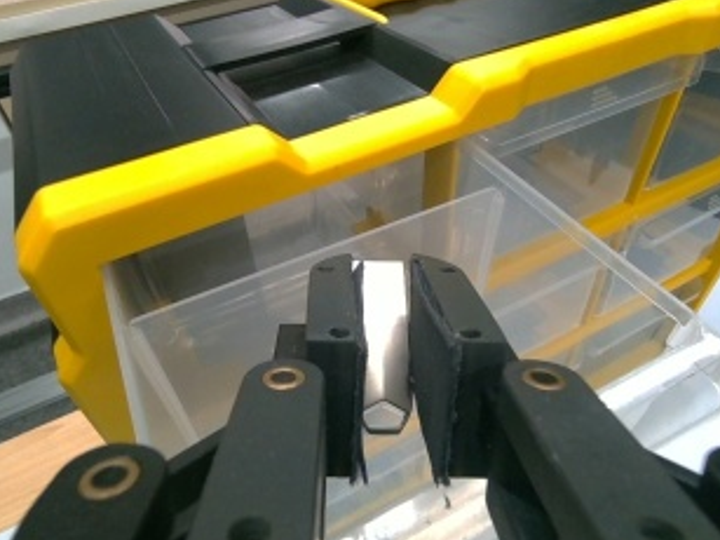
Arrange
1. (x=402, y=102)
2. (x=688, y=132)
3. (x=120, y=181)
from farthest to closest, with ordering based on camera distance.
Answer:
(x=688, y=132) → (x=402, y=102) → (x=120, y=181)

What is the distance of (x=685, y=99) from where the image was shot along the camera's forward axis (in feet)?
0.831

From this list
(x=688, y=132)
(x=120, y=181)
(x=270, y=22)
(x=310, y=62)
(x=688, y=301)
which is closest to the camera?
(x=120, y=181)

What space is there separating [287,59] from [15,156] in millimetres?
100

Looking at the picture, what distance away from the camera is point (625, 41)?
183mm

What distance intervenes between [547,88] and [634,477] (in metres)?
0.149

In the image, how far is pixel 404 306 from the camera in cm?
10.9

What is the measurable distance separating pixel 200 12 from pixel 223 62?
1.090m

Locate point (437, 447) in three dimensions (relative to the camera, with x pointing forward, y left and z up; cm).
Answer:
(8.3, -1.2, -2.9)

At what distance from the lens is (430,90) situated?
0.549ft

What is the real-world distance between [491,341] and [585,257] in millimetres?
71

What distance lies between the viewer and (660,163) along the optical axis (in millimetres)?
263

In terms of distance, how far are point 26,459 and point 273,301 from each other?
1.401 ft

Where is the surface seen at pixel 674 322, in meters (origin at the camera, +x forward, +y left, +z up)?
(0.116, -0.069, -0.012)

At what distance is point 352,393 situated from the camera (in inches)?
3.18

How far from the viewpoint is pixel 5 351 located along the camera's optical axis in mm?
1278

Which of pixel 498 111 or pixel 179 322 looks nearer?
pixel 179 322

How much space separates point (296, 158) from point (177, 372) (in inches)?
2.63

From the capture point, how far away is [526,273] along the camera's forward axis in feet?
0.524

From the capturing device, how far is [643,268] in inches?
12.97

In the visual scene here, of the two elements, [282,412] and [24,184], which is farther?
[24,184]

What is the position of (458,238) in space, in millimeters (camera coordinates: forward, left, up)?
(161, -30, 10)

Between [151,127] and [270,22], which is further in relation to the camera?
[270,22]
